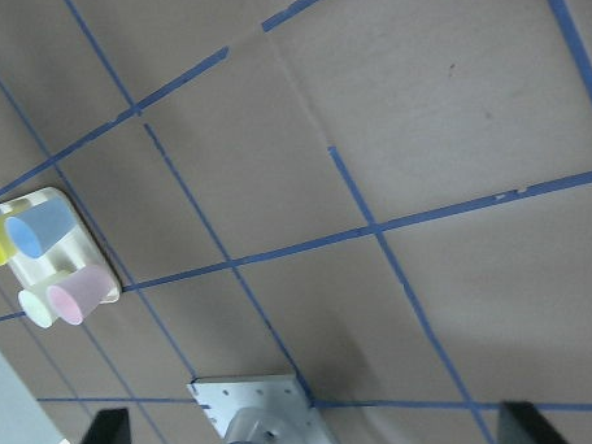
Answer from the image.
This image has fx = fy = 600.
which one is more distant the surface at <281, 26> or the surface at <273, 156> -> The surface at <273, 156>
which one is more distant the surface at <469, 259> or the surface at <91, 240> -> The surface at <91, 240>
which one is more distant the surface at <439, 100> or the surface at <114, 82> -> The surface at <114, 82>
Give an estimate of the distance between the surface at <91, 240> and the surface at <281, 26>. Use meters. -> 0.544 m
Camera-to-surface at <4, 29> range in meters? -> 0.807 m
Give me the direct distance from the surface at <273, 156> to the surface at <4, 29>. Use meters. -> 0.443 m
